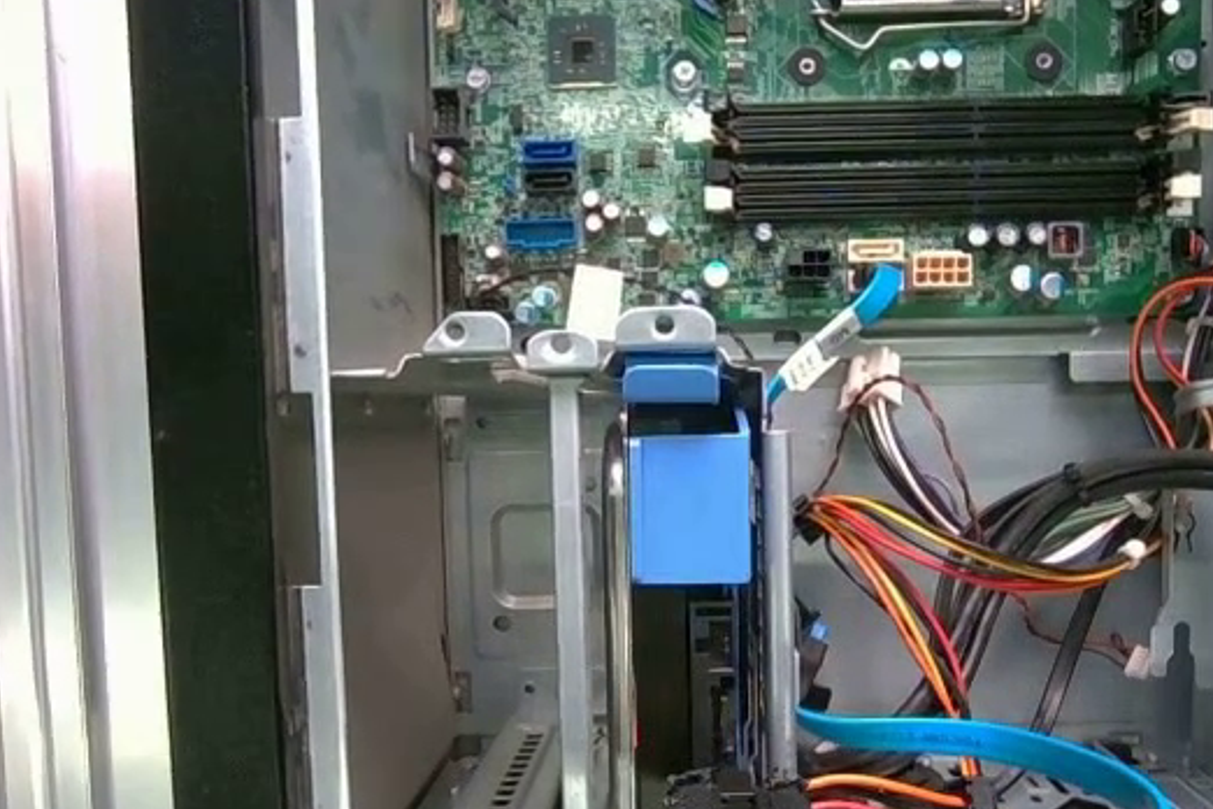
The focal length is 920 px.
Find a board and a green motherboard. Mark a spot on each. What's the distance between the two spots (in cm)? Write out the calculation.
Board: at (512, 61), depth ≈ 29.7 cm
Green motherboard: at (733, 103), depth ≈ 29.3 cm
Gap across the image ≈ 7.3 cm
Depth gap = 29.7 - 29.3 = 0.4 cm
Distance = √(gap across the image² + depth gap²) = √(7.3² + 0.4²) = 7.3 cm
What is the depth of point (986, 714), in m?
0.320
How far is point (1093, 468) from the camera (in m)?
0.258
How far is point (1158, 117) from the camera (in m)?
0.285
